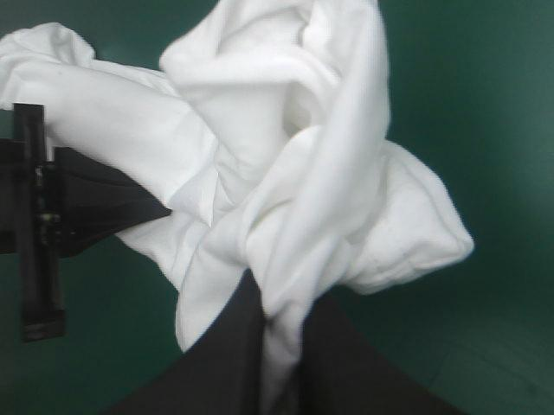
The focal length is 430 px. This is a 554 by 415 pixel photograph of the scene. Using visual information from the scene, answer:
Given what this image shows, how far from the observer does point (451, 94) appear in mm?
182

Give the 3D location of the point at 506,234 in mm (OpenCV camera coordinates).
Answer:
(91, 19, 169)

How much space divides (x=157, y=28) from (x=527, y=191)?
0.26 m

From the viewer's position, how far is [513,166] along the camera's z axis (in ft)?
0.55

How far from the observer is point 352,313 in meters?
0.21

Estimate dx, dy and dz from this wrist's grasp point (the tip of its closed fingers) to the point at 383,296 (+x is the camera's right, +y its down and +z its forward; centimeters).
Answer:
(4.9, 1.9, 8.0)

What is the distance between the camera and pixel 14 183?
222mm

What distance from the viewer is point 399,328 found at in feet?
0.65

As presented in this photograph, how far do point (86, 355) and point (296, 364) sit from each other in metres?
0.32

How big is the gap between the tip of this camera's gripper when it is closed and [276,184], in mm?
38

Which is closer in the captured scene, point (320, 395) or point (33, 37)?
point (320, 395)

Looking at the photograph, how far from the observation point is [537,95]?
6.36 inches

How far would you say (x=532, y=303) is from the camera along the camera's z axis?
6.47 inches

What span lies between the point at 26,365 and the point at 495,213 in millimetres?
439

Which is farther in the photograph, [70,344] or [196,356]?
[70,344]

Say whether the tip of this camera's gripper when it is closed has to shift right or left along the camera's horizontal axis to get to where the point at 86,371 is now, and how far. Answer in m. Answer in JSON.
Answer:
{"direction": "left", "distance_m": 0.156}

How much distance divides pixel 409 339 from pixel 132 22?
0.29 m

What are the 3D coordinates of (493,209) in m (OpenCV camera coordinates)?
(0.087, 0.009, 0.172)

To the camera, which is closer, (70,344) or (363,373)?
(363,373)

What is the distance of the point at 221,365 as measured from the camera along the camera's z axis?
0.07 m

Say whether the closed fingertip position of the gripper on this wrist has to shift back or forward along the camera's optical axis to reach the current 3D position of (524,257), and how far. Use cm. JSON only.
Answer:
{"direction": "forward", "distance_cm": 4.3}

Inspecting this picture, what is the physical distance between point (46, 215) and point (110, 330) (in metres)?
0.14

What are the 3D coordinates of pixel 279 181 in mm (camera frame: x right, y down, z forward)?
(1, -2, 104)

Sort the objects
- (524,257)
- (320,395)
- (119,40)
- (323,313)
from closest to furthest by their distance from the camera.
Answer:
(320,395) < (323,313) < (524,257) < (119,40)

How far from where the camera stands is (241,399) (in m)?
0.06

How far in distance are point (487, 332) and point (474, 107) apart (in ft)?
0.30

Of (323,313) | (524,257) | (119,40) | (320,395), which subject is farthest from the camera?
(119,40)
